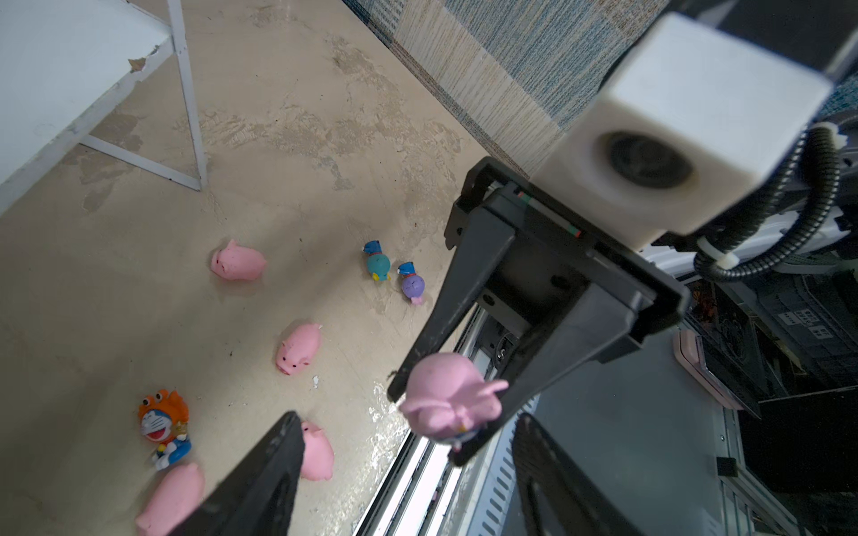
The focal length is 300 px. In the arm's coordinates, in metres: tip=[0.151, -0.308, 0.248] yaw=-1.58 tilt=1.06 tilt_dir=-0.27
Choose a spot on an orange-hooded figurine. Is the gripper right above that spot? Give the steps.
Orange-hooded figurine: pixel (164, 427)
Going straight down, the gripper lands at: (409, 432)
Error right in the image ≈ -0.104 m
Error up in the image ≈ 0.010 m
Image right, in the arm's axes = (cos(yaw), sin(yaw)) = (cos(-1.58), sin(-1.58)) = (-0.009, -1.000)
Image up, in the arm's axes = (-sin(yaw), cos(yaw)) = (1.000, -0.009)
Move = error right × image right + error up × image up = -0.104 × (-0.009, -1.000) + 0.010 × (1.000, -0.009) = (0.011, 0.104) m
Goal = tip + move = (0.151, -0.308) + (0.011, 0.104) = (0.162, -0.204) m
Length of the move = √(0.011² + 0.104²) = 0.105 m
Lined up (within 0.02 m)? 0.105 ≥ 0.02, so no
